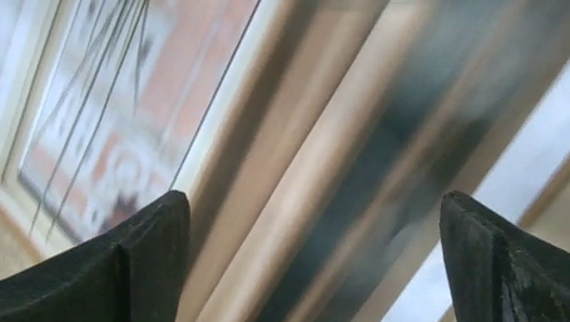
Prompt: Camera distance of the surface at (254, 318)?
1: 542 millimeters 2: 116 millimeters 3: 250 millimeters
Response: 3

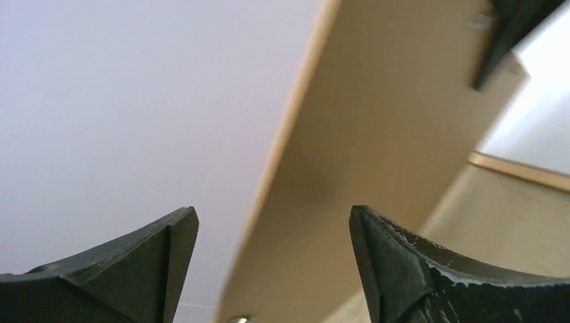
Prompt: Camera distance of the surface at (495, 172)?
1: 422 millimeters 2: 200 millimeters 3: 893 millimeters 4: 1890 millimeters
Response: 1

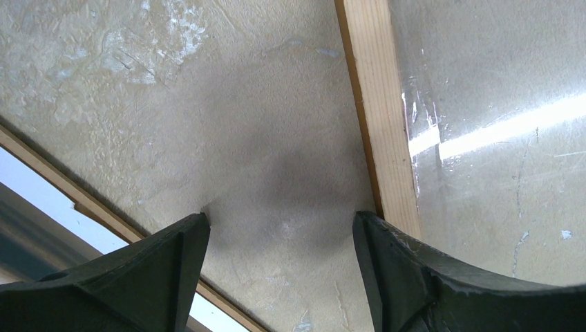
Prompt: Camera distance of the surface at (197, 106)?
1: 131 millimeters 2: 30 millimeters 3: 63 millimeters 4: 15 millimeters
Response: 1

